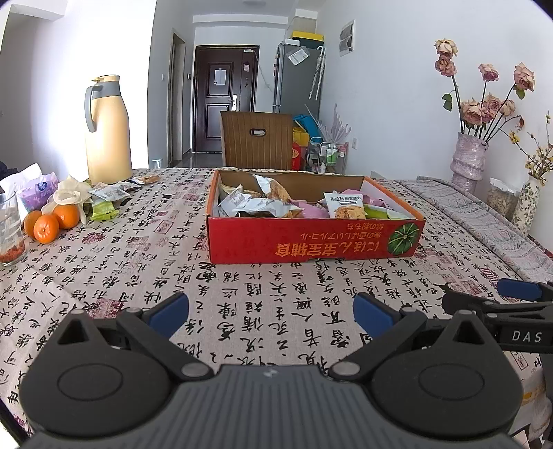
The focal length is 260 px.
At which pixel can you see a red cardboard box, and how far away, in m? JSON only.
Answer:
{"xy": [311, 242], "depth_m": 0.337}

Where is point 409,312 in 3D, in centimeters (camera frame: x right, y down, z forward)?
(5.4, 3.2, 8.8)

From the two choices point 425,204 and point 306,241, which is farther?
point 425,204

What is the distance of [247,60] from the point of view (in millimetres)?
3981

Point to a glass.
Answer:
(10, 235)

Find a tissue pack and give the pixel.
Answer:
(38, 190)

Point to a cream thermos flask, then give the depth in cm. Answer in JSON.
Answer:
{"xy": [107, 135], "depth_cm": 55.1}

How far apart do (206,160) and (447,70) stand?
12.427ft

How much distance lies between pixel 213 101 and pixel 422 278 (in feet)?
15.90

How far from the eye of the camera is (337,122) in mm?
2365

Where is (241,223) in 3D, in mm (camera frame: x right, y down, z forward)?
(-37, -10, 307)

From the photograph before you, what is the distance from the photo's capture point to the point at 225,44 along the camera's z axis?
147.07 inches

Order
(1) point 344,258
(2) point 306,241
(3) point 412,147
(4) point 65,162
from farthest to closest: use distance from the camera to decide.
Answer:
1. (4) point 65,162
2. (3) point 412,147
3. (1) point 344,258
4. (2) point 306,241

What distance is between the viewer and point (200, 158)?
4023 mm

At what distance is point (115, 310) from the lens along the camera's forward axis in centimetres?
23.8

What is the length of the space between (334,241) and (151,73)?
2.94 metres

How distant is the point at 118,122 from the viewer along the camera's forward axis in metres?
0.56

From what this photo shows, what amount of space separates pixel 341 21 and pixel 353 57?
65.6cm

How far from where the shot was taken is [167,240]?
380mm

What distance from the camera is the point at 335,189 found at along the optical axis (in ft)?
1.81

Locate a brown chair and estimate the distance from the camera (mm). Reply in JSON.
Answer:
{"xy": [258, 140], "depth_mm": 1270}
